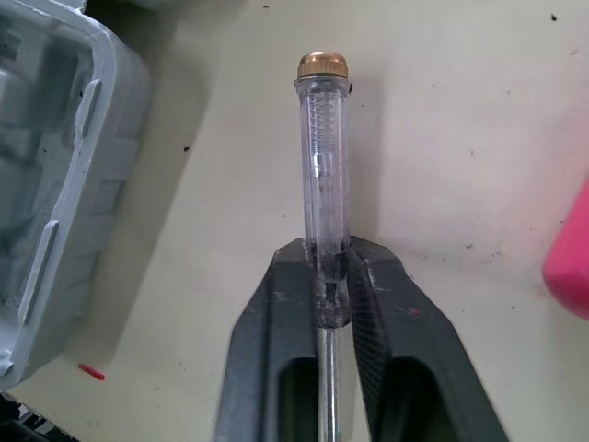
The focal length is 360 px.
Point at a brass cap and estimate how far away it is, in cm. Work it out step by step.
Position in the image: (332, 63)
Edges: (299, 64), (346, 64)
Size in the image = 346 - 299 = 47 px
Physical size ≈ 1.2 cm
Distance = focal length · physical size / size in the image = 360 · 1.2 / 47 = 9.2 cm
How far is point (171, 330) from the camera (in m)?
0.123
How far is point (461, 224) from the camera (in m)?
0.096
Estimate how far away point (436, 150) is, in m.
0.097
